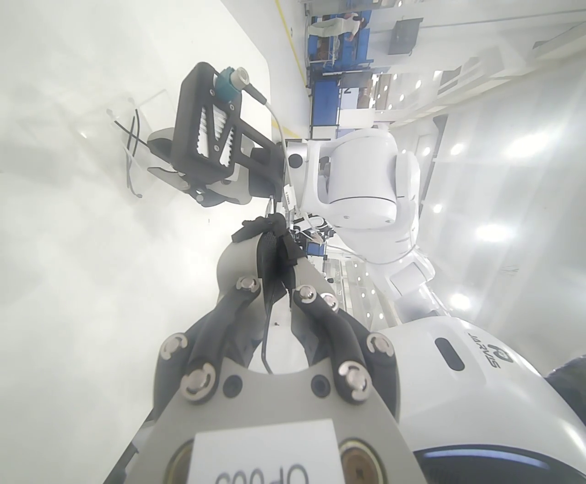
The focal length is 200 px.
camera range to the spot at pixel [322, 151]: 23.4 cm
sensor-to-spot at pixel [375, 175] distance: 21.1 cm
the spot at pixel [44, 276] vs the spot at pixel [496, 400] farther: the spot at pixel [496, 400]
the spot at pixel [448, 99] range from camera: 445.7 cm
real distance the spot at pixel [375, 175] to the spot at pixel [322, 151]: 6.5 cm
the spot at pixel [521, 160] depth (from camera): 361.5 cm
